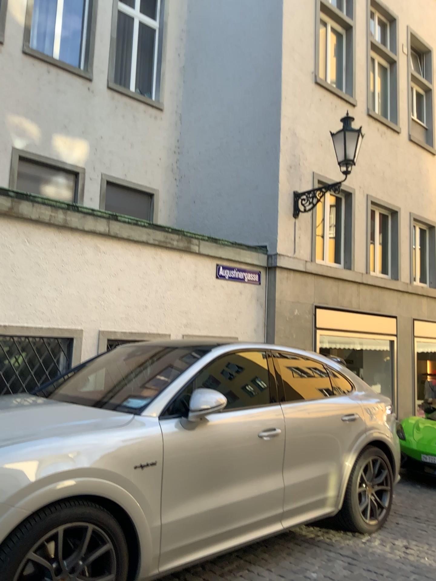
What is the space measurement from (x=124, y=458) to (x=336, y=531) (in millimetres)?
2471

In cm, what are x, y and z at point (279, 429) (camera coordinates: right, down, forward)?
(45, 106, 353)

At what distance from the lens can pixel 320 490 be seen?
12.5 ft

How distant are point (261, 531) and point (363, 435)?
1.42 metres

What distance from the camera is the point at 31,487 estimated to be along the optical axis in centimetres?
228

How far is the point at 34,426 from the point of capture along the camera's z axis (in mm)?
2648

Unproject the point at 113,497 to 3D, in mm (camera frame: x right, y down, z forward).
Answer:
(-541, 1113, 2525)

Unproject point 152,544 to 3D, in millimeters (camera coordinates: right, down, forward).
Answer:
(-362, 1454, 2695)

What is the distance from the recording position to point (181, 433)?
9.63ft

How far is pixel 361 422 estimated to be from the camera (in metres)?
4.23

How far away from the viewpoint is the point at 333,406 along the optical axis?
4062 mm

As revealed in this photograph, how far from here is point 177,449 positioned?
9.46 feet

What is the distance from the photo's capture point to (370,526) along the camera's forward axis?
165 inches

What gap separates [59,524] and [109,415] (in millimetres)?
697

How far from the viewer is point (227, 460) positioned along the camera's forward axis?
315 cm
